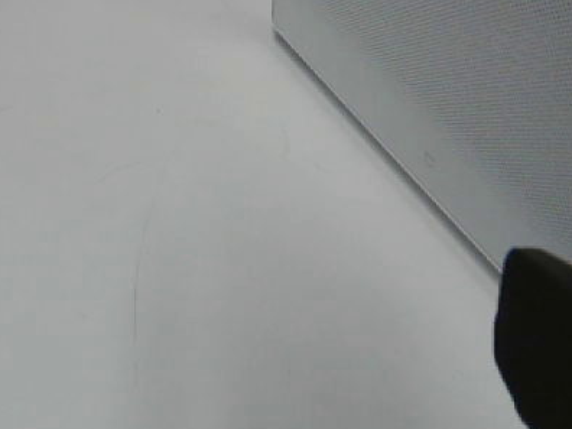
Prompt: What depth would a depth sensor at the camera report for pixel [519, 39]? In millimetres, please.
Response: Approx. 327 mm.

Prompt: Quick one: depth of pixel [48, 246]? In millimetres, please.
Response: Approx. 417 mm.

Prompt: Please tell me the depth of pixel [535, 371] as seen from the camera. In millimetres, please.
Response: Approx. 117 mm.

